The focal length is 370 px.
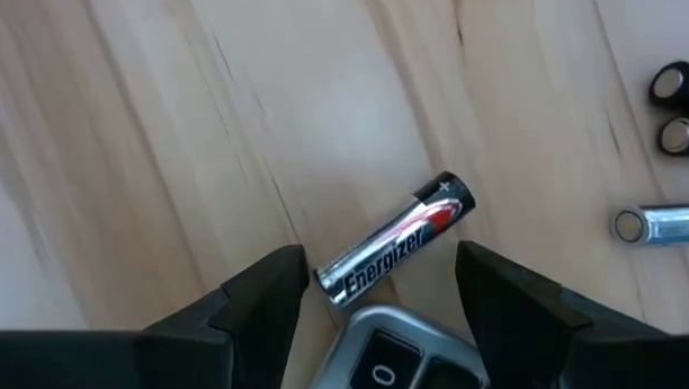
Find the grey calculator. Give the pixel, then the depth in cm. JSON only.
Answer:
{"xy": [390, 357], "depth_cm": 9.7}

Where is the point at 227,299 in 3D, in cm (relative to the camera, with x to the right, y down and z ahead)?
(-2.2, 2.0, 7.0)

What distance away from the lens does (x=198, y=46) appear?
0.350ft

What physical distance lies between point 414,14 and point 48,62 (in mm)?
108

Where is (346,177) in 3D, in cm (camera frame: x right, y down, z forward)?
(0.1, -0.5, 10.9)

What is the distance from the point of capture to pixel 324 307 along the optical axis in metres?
0.107

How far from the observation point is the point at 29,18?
0.103m

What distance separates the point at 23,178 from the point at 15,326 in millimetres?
41

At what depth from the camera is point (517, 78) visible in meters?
0.115

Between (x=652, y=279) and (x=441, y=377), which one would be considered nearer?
(x=441, y=377)

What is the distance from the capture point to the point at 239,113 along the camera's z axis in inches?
4.21

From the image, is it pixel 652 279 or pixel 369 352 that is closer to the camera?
pixel 369 352

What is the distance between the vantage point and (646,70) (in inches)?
4.71

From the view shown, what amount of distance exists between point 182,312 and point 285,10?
0.293 feet

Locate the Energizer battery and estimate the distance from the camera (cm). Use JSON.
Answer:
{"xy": [397, 249], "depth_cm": 10.2}

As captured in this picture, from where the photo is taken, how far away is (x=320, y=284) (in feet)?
0.329

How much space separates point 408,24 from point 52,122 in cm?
10.8

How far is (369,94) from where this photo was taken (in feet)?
0.363
